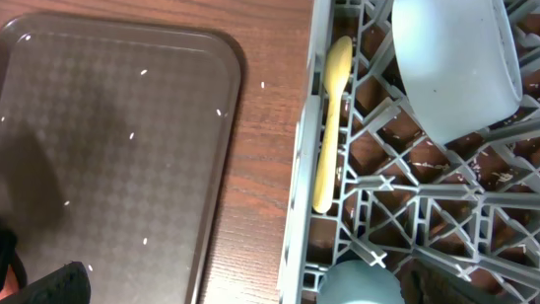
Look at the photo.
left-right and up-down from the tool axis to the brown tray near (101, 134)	left: 15.4cm, down: 3.8cm
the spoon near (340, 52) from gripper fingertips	24.8cm
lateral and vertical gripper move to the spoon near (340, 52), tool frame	right: 8.7cm, up: 4.9cm
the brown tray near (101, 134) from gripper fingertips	30.7cm
